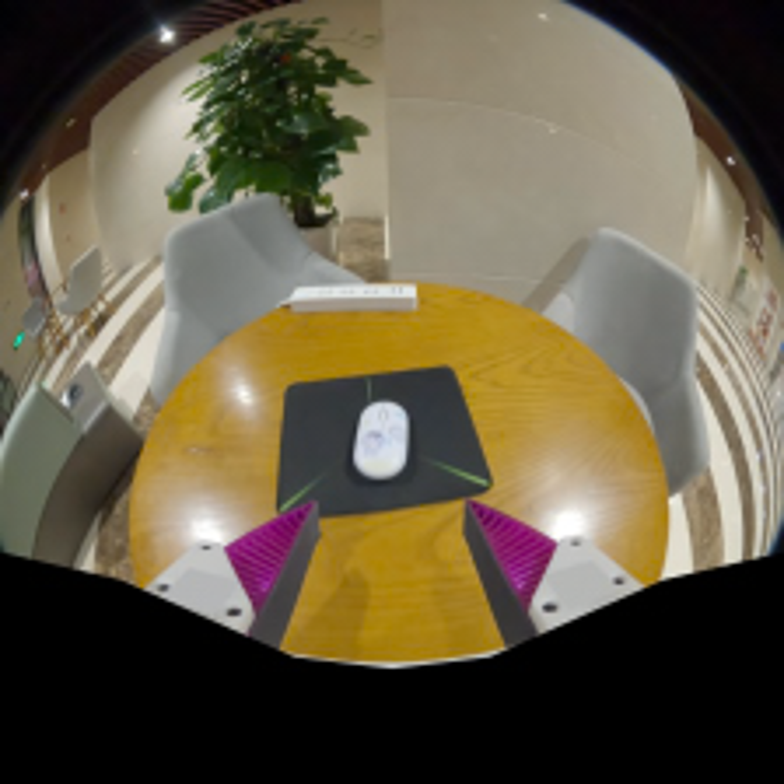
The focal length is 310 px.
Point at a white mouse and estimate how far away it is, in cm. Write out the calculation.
Pixel: (383, 435)
Endpoints: (355, 441), (407, 441)
Span in pixels = 407 - 355 = 52 px
Real span ≈ 5.9 cm
Depth = focal length · real span / span in pixels = 310 · 5.9 / 52 = 35.2 cm
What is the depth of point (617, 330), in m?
0.82
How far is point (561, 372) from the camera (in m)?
0.44
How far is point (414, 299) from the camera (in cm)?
53.0
